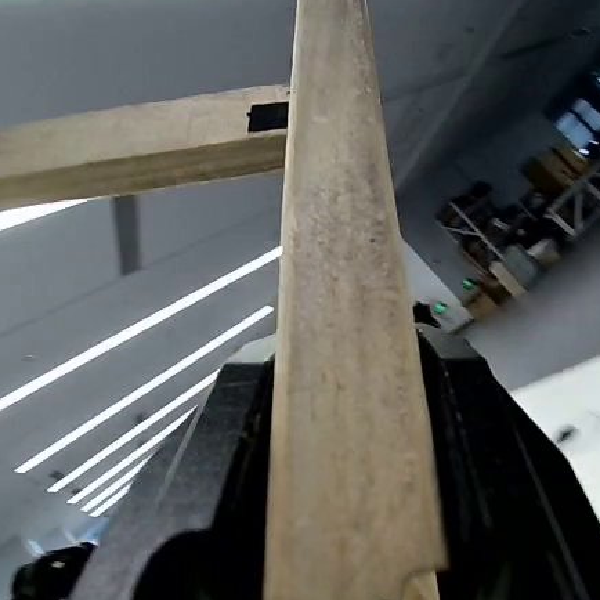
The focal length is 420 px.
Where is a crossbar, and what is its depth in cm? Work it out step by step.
Position in the image: (97, 156)
Edge pixels: (80, 113), (94, 196)
Span in pixels = sqrt((94 - 80)**2 + (196 - 113)**2) = 84 px
True span ~ 3.2 cm
Distance from the camera = focal length * true span / span in pixels = 420 * 3.2 / 84 = 16.0 cm
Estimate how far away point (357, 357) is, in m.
0.064
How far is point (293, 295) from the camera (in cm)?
6.8
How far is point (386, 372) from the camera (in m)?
0.063
